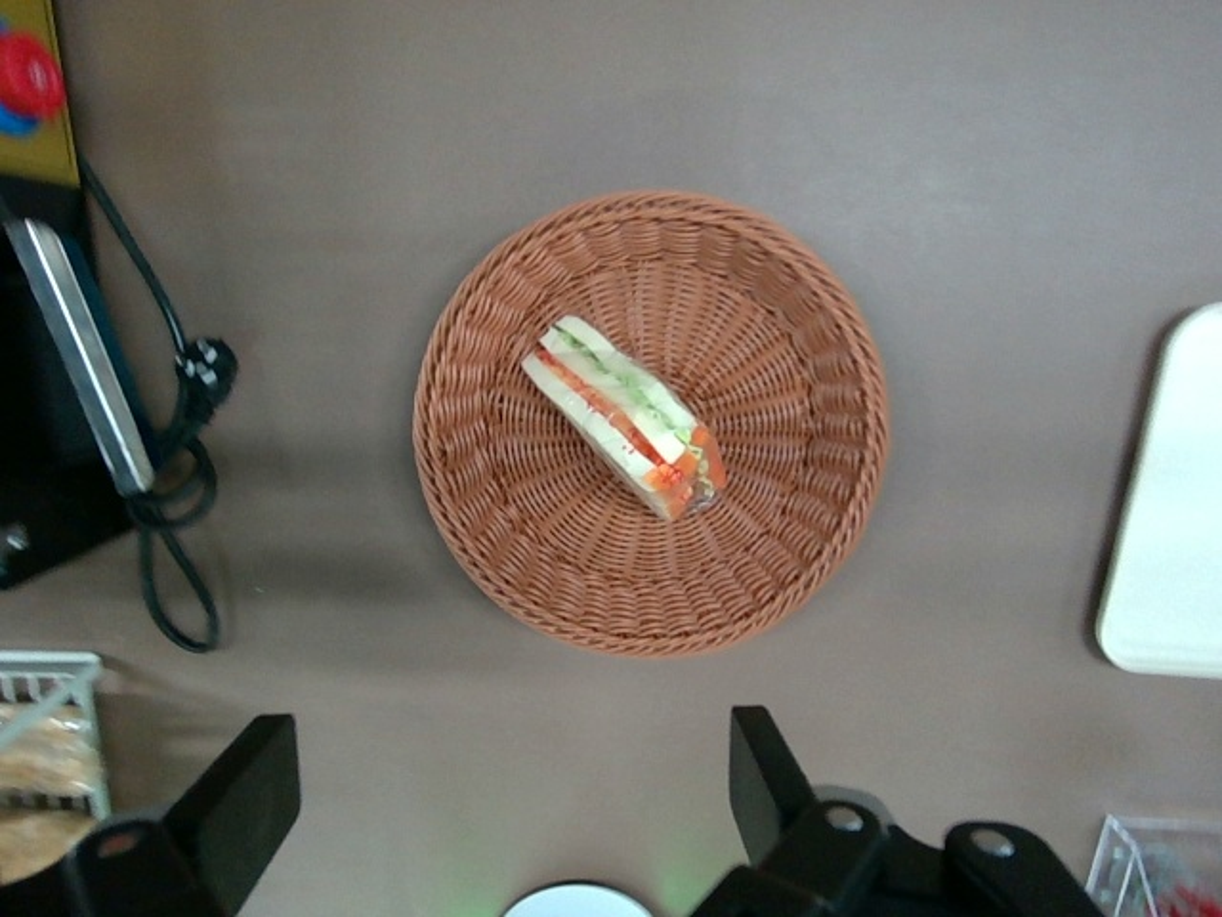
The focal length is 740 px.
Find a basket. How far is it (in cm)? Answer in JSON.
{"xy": [554, 516], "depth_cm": 51.1}
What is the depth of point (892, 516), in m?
0.526
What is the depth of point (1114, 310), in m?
0.490
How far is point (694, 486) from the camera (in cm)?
42.9
